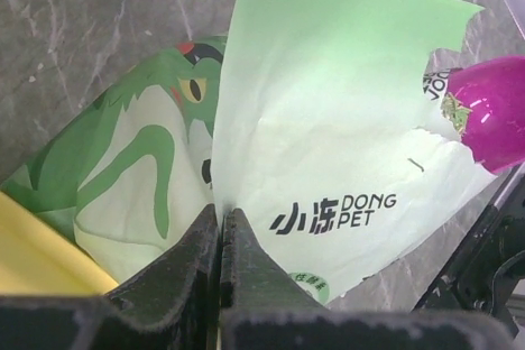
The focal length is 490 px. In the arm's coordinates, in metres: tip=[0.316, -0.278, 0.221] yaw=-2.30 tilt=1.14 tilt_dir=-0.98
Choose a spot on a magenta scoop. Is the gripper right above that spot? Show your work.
Magenta scoop: pixel (522, 95)
Spot straight below the gripper: (145, 225)
Offset right in the picture: about 0.183 m
Offset up in the picture: about 0.074 m
Picture right, in the arm's axes = (cos(yaw), sin(yaw)) = (cos(-2.30), sin(-2.30)) = (-0.666, -0.746)
Picture up, in the arm's axes = (-sin(yaw), cos(yaw)) = (0.746, -0.666)
Move = offset right * picture right + offset up * picture up = 0.183 * (-0.666, -0.746) + 0.074 * (0.746, -0.666) = (-0.067, -0.186) m
New position = tip + move = (0.316, -0.278) + (-0.067, -0.186) = (0.249, -0.464) m
Length of the move = sqrt((-0.067)^2 + (-0.186)^2) = 0.198 m
Lined up (within 0.02 m)? 0.198 >= 0.02, so no
